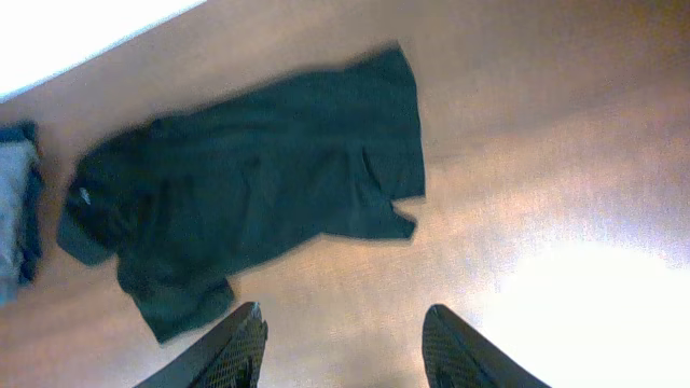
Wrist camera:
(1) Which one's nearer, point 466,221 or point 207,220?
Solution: point 466,221
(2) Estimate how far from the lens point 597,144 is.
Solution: around 433 millimetres
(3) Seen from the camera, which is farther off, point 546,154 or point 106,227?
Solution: point 106,227
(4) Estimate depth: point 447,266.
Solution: around 455 millimetres
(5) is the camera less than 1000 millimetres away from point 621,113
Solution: yes
